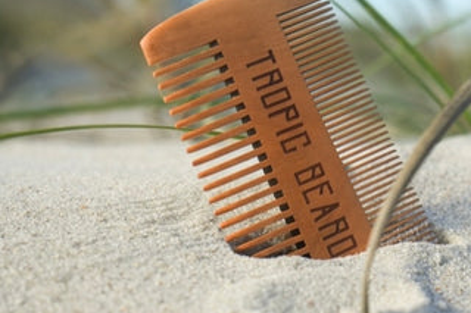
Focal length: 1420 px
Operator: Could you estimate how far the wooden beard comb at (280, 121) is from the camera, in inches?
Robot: It's 15.3 in away.
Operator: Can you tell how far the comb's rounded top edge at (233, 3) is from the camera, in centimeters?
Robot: The camera is 38.6 cm from the comb's rounded top edge at (233, 3).
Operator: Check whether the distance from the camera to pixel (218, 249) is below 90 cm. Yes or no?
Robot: yes
